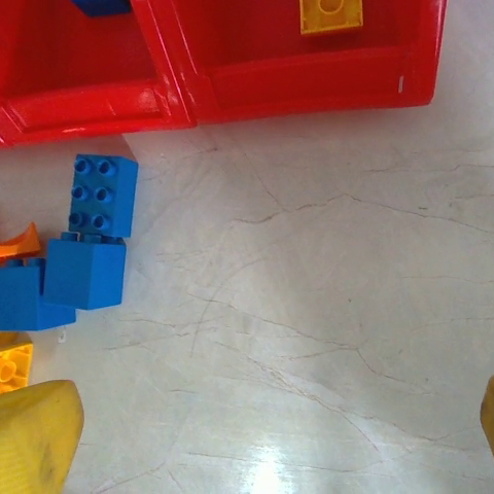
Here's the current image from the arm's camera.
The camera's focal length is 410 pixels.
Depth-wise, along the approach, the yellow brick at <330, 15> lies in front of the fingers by 17.1 centimeters.
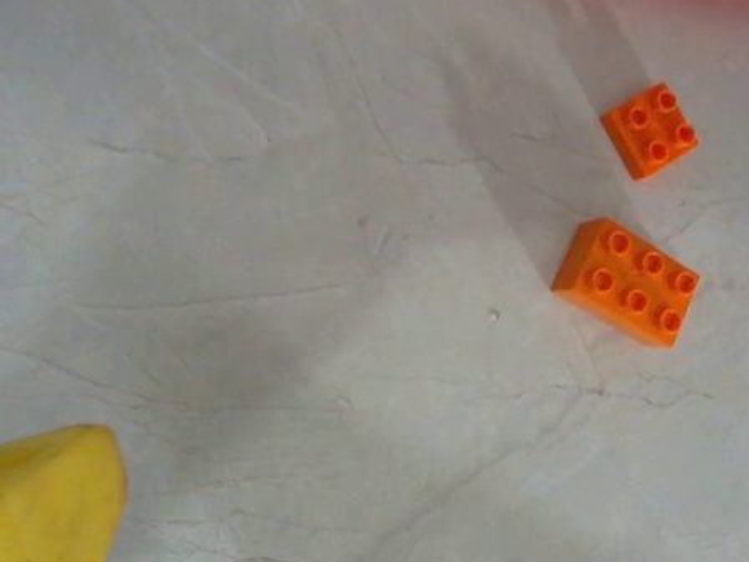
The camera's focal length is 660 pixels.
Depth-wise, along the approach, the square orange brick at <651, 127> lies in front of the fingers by 19.2 centimeters.
